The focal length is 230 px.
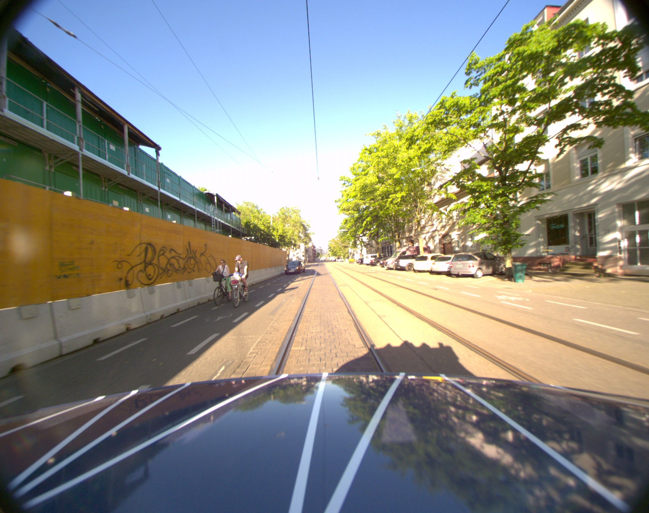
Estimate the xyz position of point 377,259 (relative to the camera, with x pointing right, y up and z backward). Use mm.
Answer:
(8583, -135, -37815)

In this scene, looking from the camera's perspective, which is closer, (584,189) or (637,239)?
(637,239)

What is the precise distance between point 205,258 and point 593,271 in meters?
18.9

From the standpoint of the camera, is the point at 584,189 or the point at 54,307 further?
the point at 584,189

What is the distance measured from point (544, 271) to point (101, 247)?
2131 centimetres

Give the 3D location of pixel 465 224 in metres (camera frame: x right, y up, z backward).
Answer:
(7.60, 1.89, -12.38)

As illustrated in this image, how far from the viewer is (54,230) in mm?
4201

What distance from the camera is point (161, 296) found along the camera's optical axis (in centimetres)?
699

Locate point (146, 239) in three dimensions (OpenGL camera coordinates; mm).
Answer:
(-5061, 544, -6439)

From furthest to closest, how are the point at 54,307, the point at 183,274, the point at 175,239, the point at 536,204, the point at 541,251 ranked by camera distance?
1. the point at 541,251
2. the point at 536,204
3. the point at 183,274
4. the point at 175,239
5. the point at 54,307

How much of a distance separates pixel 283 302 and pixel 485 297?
7808 millimetres

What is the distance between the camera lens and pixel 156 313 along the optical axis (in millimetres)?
6660

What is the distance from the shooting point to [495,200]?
41.8 feet

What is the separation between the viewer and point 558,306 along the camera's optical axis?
7.03 metres

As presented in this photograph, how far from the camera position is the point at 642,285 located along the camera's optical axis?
916 cm

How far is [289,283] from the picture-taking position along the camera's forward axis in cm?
1650

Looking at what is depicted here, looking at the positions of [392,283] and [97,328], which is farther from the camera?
[392,283]

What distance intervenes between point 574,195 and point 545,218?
1986 mm

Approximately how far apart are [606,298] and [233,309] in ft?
40.6

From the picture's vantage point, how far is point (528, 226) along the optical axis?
51.3 ft

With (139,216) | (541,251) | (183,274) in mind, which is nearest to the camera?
(183,274)

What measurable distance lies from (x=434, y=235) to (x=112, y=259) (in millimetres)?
30178

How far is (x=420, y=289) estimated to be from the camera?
36.3ft
